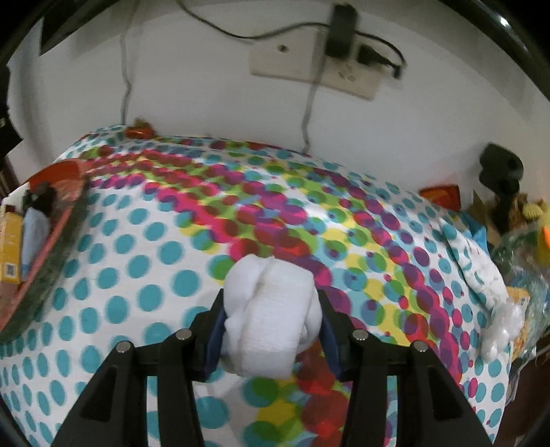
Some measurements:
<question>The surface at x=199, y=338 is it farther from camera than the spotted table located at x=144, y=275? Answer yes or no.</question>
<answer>no</answer>
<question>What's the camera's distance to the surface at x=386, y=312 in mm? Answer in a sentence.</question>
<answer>The range from the camera to the surface at x=386, y=312 is 158 millimetres.</answer>
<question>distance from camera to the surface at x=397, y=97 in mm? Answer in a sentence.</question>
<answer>The z-distance from the camera to the surface at x=397, y=97 is 200 millimetres.</answer>
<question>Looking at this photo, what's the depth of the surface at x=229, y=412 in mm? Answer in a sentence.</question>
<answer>The estimated depth of the surface at x=229, y=412 from the camera is 101 millimetres.</answer>
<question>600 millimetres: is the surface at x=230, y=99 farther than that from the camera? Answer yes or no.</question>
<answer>no</answer>
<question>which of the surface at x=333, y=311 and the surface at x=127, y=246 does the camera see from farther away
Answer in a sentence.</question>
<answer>Between the surface at x=333, y=311 and the surface at x=127, y=246, the one lying at greater depth is the surface at x=127, y=246.</answer>
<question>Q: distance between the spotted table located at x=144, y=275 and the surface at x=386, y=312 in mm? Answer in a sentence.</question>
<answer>The segment joining the spotted table located at x=144, y=275 and the surface at x=386, y=312 has a length of 215 millimetres.</answer>
